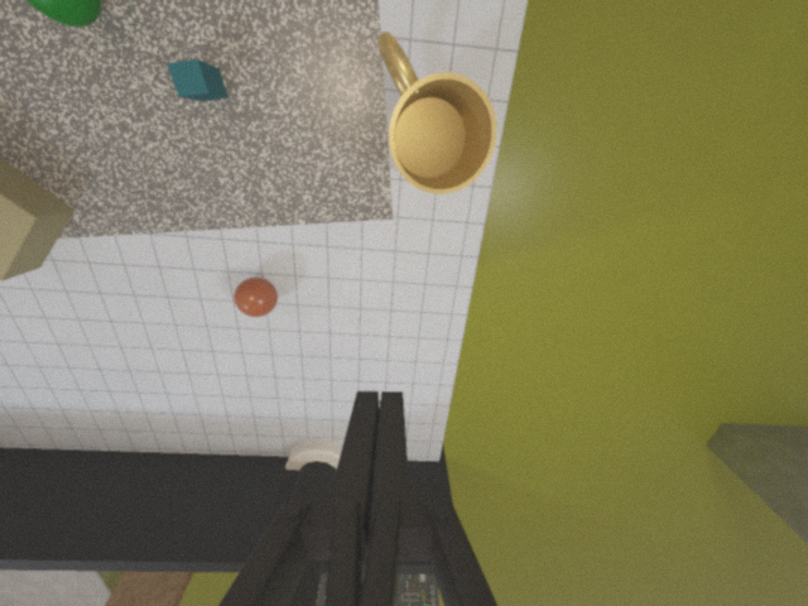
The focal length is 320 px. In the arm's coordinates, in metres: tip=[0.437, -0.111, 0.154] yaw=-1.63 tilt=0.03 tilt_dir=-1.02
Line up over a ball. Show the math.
Ball: pixel (255, 297)
Where the gripper would land: (388, 257)
Offset right in the image ≈ -0.123 m
Offset up in the image ≈ -0.025 m
Image right, in the arm's axes = (cos(yaw), sin(yaw)) = (cos(-1.63), sin(-1.63)) = (-0.059, -0.998)
Image up, in the arm's axes = (-sin(yaw), cos(yaw)) = (0.998, -0.059)
Move = offset right * image right + offset up * image up = -0.123 * (-0.059, -0.998) + (-0.025) * (0.998, -0.059) = (-0.018, 0.124) m
New position = tip + move = (0.437, -0.111) + (-0.018, 0.124) = (0.419, 0.013) m
Distance to move = sqrt((-0.018)^2 + 0.124^2) = 0.125 m
Lined up already (within 0.02 m)? 0.125 >= 0.02, so no
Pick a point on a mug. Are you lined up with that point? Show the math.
Mug: pixel (437, 125)
Where the gripper would land: (388, 257)
Offset right in the image ≈ 0.043 m
Offset up in the image ≈ 0.116 m
Image right, in the arm's axes = (cos(yaw), sin(yaw)) = (cos(-1.63), sin(-1.63)) = (-0.059, -0.998)
Image up, in the arm's axes = (-sin(yaw), cos(yaw)) = (0.998, -0.059)
Move = offset right * image right + offset up * image up = 0.043 * (-0.059, -0.998) + 0.116 * (0.998, -0.059) = (0.113, -0.050) m
New position = tip + move = (0.437, -0.111) + (0.113, -0.050) = (0.550, -0.161) m
Distance to move = sqrt(0.113^2 + (-0.050)^2) = 0.124 m
Lined up (within 0.02 m)? 0.124 >= 0.02, so no
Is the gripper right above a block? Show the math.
Block: pixel (197, 80)
Where the gripper would land: (388, 257)
Offset right in the image ≈ -0.131 m
Offset up in the image ≈ 0.143 m
Image right, in the arm's axes = (cos(yaw), sin(yaw)) = (cos(-1.63), sin(-1.63)) = (-0.059, -0.998)
Image up, in the arm's axes = (-sin(yaw), cos(yaw)) = (0.998, -0.059)
Move = offset right * image right + offset up * image up = -0.131 * (-0.059, -0.998) + 0.143 * (0.998, -0.059) = (0.150, 0.122) m
New position = tip + move = (0.437, -0.111) + (0.150, 0.122) = (0.587, 0.011) m
Distance to move = sqrt(0.150^2 + 0.122^2) = 0.193 m
Lined up (within 0.02 m)? 0.193 >= 0.02, so no
